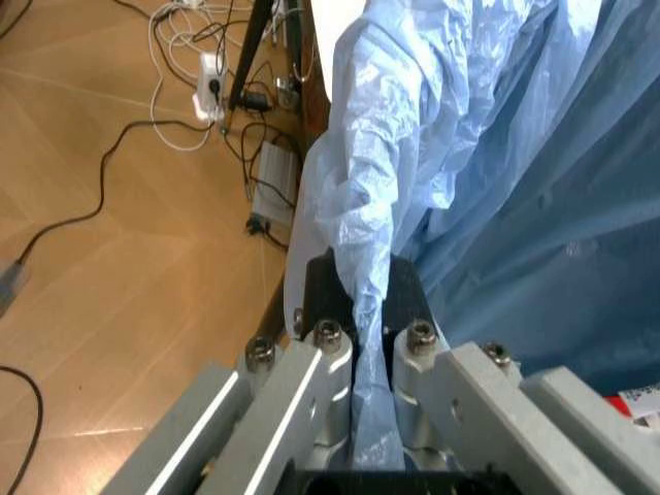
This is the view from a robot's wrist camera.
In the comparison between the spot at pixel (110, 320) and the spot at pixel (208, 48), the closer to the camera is the spot at pixel (110, 320).
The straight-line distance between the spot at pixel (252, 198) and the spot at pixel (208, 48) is 545 mm.
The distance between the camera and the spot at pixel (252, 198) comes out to 1143 mm.
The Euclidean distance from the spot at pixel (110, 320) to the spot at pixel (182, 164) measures 431 mm.
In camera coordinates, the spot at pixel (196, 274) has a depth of 954 mm.
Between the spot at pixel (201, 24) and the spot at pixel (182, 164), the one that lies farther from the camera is the spot at pixel (201, 24).
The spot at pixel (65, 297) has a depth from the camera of 793 mm.
